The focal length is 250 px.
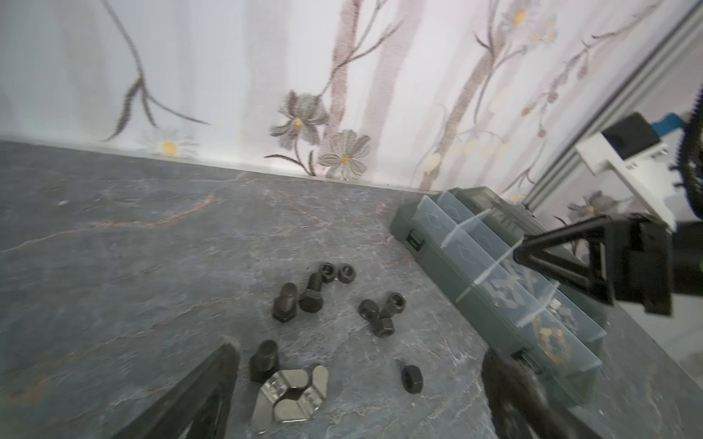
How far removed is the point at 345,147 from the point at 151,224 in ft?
1.03

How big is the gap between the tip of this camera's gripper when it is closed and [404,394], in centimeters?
19.5

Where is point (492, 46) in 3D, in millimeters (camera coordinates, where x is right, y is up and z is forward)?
(234, 282, 433)

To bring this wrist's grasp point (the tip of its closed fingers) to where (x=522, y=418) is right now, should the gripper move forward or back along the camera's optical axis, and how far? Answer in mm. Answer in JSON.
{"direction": "back", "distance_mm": 23}

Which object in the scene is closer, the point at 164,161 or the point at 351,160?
the point at 164,161

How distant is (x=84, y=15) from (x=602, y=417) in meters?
0.75

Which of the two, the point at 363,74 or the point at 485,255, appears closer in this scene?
the point at 485,255

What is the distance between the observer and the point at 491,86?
1.585 feet

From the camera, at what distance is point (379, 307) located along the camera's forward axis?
11.95 inches

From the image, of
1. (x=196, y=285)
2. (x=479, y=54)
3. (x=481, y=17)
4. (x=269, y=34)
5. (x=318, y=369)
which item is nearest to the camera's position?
(x=318, y=369)

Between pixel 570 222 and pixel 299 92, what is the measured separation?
74.4cm

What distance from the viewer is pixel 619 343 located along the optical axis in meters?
0.41

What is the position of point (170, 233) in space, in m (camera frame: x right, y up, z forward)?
(-0.216, -0.019, 0.279)

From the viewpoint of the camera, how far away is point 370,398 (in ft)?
0.76

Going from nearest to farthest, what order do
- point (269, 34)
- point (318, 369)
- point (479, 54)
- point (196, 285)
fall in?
point (318, 369)
point (196, 285)
point (269, 34)
point (479, 54)

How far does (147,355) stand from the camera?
0.20 metres

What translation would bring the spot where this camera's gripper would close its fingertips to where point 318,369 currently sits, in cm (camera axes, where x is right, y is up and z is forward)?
(-3.8, -8.3, 13.5)

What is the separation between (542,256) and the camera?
0.25 meters

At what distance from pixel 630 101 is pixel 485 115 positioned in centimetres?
35.0

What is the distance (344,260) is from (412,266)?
0.11 metres

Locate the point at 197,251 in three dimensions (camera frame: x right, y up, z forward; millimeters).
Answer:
(-183, -37, 275)

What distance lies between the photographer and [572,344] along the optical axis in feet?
0.99

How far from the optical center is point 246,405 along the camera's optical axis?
7.84 inches

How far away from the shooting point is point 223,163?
0.42 meters

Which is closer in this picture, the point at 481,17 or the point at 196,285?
the point at 196,285

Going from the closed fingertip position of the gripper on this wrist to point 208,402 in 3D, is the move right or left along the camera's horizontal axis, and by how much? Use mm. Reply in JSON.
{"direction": "left", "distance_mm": 49}

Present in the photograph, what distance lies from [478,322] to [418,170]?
0.33m
